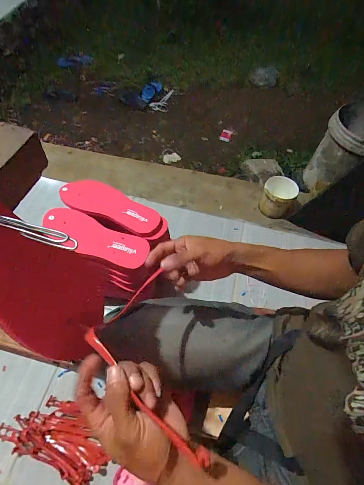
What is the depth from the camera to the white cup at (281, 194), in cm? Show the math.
Edges: (285, 176), (270, 218)
Physical span across the view: about 18.1 cm
Span in pixels = sqrt((285 - 270)^2 + (218 - 176)^2) = 45 px
Focal length: about 260 px
Depth = focal length * physical span / span in pixels = 260 * 18.1 / 45 = 104.6 cm
